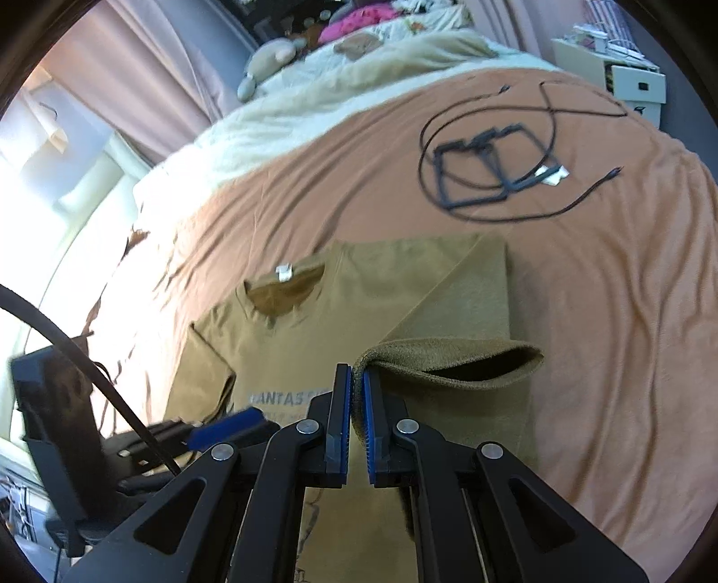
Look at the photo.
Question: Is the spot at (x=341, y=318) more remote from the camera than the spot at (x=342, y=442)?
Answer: Yep

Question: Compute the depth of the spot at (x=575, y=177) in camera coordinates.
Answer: ~220 millimeters

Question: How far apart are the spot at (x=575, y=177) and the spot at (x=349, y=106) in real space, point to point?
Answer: ~544 millimeters

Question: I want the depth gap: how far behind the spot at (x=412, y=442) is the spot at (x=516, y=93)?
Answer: ~235 millimeters

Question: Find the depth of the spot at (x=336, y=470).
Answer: ~68 millimeters

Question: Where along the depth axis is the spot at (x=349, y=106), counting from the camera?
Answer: ~571 millimeters

